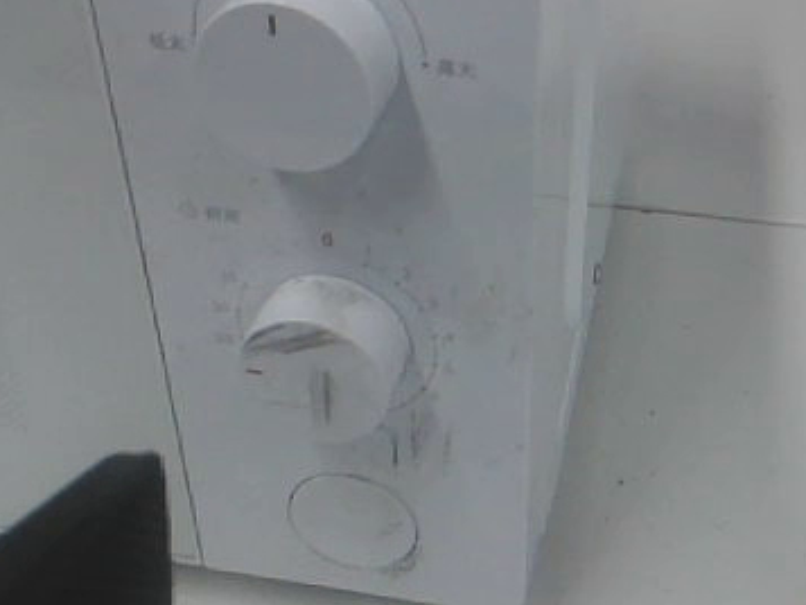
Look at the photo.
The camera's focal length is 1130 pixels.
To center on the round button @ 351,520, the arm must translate left.
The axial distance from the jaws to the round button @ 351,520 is 6.1 inches.
